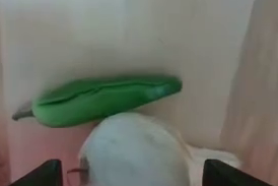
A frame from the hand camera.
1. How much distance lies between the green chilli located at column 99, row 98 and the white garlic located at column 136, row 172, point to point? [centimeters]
~2.8 cm
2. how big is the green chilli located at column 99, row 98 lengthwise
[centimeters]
~6.5 cm
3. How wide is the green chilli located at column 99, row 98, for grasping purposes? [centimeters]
~1.5 cm
